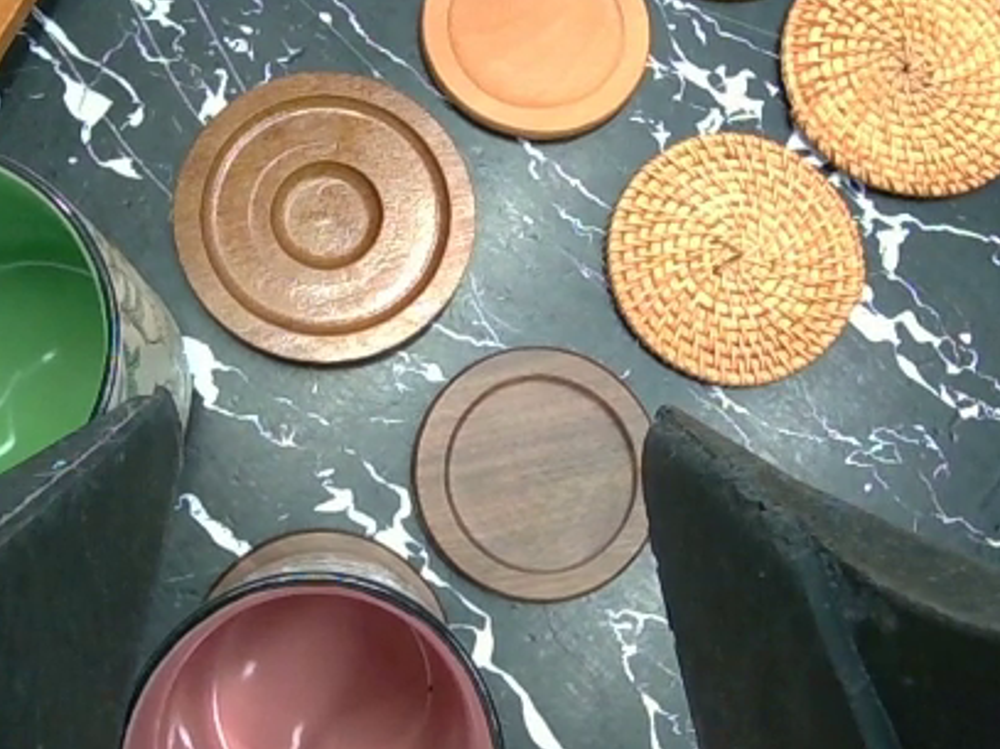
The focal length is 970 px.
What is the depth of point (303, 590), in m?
0.219
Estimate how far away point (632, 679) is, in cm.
33.5
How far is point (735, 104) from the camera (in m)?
0.382
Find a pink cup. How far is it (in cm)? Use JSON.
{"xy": [313, 737], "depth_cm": 31.7}
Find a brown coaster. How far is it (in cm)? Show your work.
Location: (529, 438)
Edges: (531, 349), (531, 600)
Size in the image = 600 - 349 = 251 px
Real size ~ 8.7 cm
Distance = focal length * real size / size in the image = 970 * 8.7 / 251 = 33.6 cm
